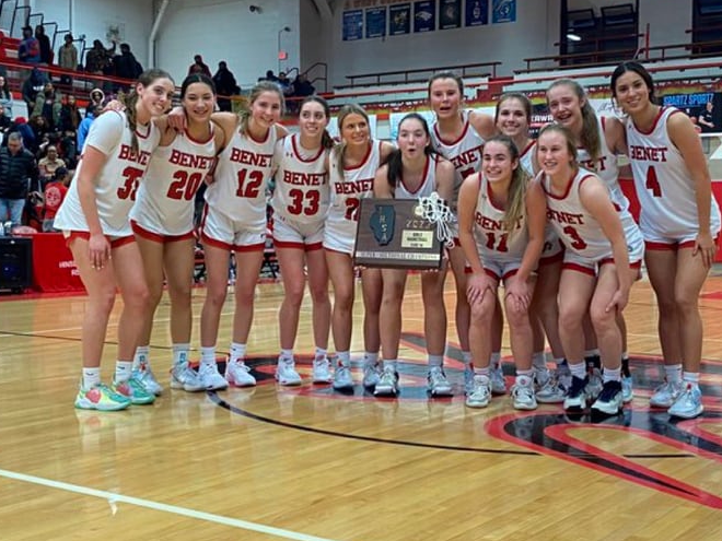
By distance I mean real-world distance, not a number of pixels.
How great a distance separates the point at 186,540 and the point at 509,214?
8.12ft

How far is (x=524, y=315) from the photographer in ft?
14.8

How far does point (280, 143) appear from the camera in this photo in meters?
5.15

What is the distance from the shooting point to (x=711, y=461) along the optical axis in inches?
137

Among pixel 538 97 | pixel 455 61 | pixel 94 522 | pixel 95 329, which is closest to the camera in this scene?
pixel 94 522

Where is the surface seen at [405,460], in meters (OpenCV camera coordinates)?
(0.17, 0.75, 3.56)

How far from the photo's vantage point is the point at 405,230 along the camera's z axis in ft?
15.2

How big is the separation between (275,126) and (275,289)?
7692 mm

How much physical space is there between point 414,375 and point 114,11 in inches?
866

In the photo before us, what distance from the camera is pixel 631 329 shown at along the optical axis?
7946mm

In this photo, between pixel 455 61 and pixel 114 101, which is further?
pixel 455 61

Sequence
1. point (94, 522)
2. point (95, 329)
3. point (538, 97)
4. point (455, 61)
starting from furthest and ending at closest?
point (455, 61), point (538, 97), point (95, 329), point (94, 522)

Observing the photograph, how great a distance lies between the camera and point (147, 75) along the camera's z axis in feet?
14.8

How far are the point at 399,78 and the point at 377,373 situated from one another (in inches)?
753

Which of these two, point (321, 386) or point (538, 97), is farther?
point (538, 97)

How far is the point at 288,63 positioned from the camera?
2485 cm

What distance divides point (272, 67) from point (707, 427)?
22.3 m

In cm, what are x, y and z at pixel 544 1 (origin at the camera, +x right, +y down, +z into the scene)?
(444, -652, 2180)

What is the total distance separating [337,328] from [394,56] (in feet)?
64.9

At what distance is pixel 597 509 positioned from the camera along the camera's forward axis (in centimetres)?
288

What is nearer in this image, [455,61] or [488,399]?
[488,399]

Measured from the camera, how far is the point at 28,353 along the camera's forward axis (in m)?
6.48

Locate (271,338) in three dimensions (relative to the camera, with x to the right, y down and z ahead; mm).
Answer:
(-715, 544, 7313)
